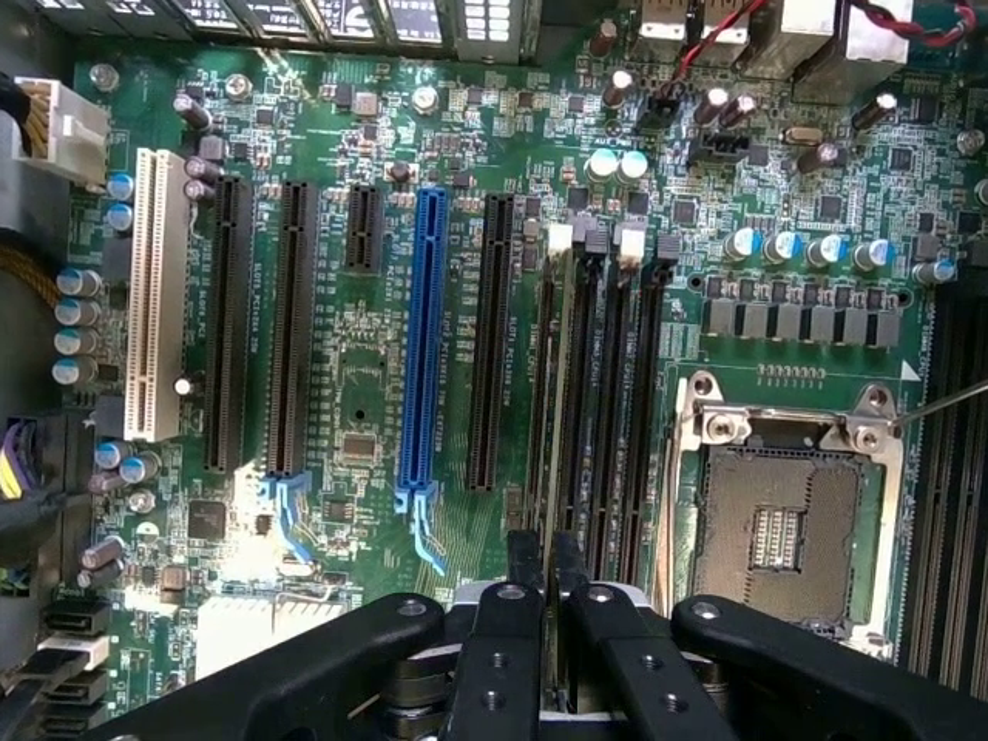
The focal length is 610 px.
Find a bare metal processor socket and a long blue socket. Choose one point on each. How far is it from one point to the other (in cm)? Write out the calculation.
Bare metal processor socket: at (780, 511), depth ≈ 19.1 cm
Long blue socket: at (420, 341), depth ≈ 18.5 cm
Offset across the image ≈ 12.5 cm
Depth offset = 19.1 − 18.5 = 0.6 cm
Straight-line distance = √(offset across the image² + depth offset²) = √(12.5² + 0.6²) = 12.5 cm
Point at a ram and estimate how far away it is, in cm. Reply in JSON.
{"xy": [556, 388], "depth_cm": 18.7}
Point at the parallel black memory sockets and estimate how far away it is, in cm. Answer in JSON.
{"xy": [616, 402], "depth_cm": 18.8}
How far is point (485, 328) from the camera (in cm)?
18.6
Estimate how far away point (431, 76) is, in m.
0.19
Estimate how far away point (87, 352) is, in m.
0.18
